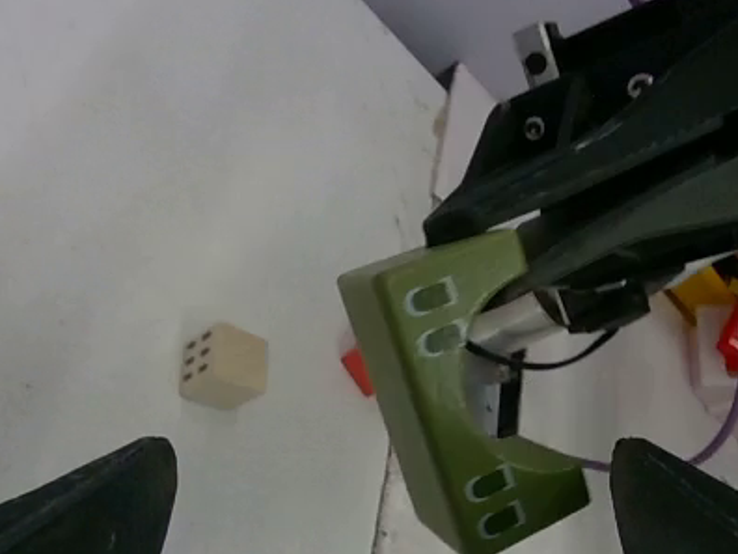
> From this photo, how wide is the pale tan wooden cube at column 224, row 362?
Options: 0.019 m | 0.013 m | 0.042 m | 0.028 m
0.042 m
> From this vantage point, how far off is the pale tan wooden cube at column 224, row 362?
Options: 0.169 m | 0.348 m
0.348 m
